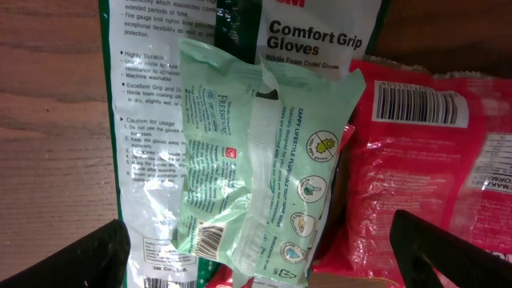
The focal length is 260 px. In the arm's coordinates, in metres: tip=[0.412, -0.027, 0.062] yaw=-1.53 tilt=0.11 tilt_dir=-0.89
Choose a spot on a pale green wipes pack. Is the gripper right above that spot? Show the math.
Pale green wipes pack: at (256, 160)
Going straight down, the gripper lands at: (248, 192)
Error right in the picture: about 0.004 m
Error up in the picture: about 0.017 m
Picture right, in the arm's axes = (cos(yaw), sin(yaw)) = (cos(-1.53), sin(-1.53)) = (0.041, -0.999)
Picture up, in the arm's axes = (-sin(yaw), cos(yaw)) = (0.999, 0.041)
Move = error right * picture right + error up * picture up = 0.004 * (0.041, -0.999) + 0.017 * (0.999, 0.041) = (0.017, -0.003) m
Goal = tip + move = (0.412, -0.027) + (0.017, -0.003) = (0.429, -0.030) m
Length of the move = sqrt(0.017^2 + (-0.003)^2) = 0.017 m
Lined up (within 0.02 m)? 0.017 < 0.02, so yes
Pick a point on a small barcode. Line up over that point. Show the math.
Small barcode: at (210, 238)
Going straight down, the gripper lands at: (248, 192)
Error right in the picture: about -0.020 m
Error up in the picture: about -0.035 m
Picture right, in the arm's axes = (cos(yaw), sin(yaw)) = (cos(-1.53), sin(-1.53)) = (0.041, -0.999)
Picture up, in the arm's axes = (-sin(yaw), cos(yaw)) = (0.999, 0.041)
Move = error right * picture right + error up * picture up = -0.020 * (0.041, -0.999) + (-0.035) * (0.999, 0.041) = (-0.036, 0.019) m
Goal = tip + move = (0.412, -0.027) + (-0.036, 0.019) = (0.376, -0.008) m
Length of the move = sqrt((-0.036)^2 + 0.019^2) = 0.041 m
Already lined up (within 0.02 m)? 0.041 >= 0.02, so no
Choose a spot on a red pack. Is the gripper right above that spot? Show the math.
Red pack: at (423, 152)
Going straight down, the gripper lands at: (248, 192)
Error right in the picture: about 0.088 m
Error up in the picture: about 0.016 m
Picture right, in the arm's axes = (cos(yaw), sin(yaw)) = (cos(-1.53), sin(-1.53)) = (0.041, -0.999)
Picture up, in the arm's axes = (-sin(yaw), cos(yaw)) = (0.999, 0.041)
Move = error right * picture right + error up * picture up = 0.088 * (0.041, -0.999) + 0.016 * (0.999, 0.041) = (0.020, -0.087) m
Goal = tip + move = (0.412, -0.027) + (0.020, -0.087) = (0.432, -0.114) m
Length of the move = sqrt(0.020^2 + (-0.087)^2) = 0.089 m
Lined up (within 0.02 m)? 0.089 >= 0.02, so no
